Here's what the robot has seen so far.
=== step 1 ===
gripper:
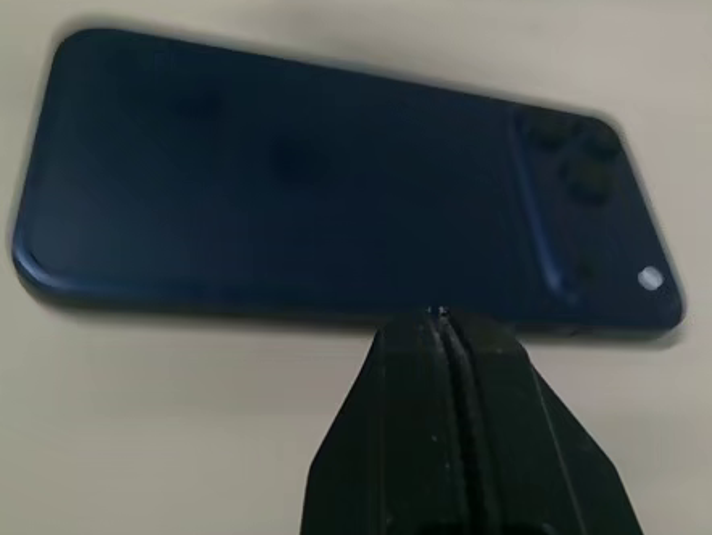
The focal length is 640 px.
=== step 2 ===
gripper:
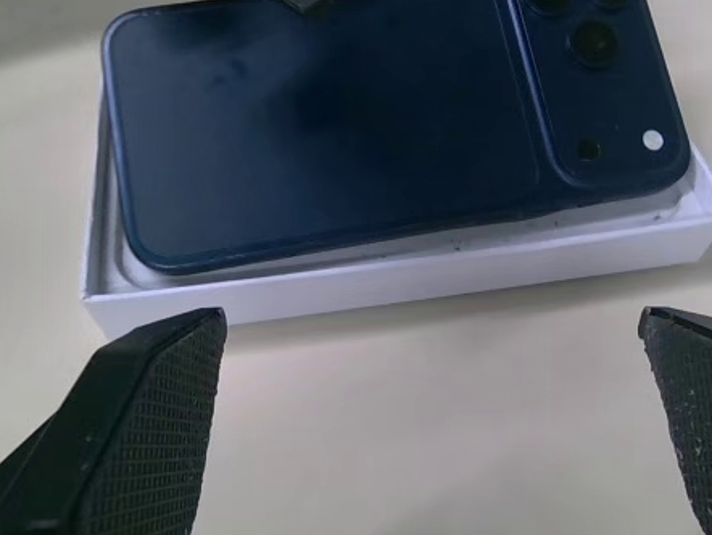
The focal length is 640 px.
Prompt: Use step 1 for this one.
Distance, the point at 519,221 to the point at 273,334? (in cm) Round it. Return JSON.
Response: {"value_cm": 8}

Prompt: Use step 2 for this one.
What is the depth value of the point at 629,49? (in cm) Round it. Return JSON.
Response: {"value_cm": 19}

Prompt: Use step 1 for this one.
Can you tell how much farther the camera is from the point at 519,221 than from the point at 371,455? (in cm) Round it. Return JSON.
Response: {"value_cm": 11}

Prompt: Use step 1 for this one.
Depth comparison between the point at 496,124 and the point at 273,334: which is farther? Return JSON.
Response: {"value": "point at 496,124"}

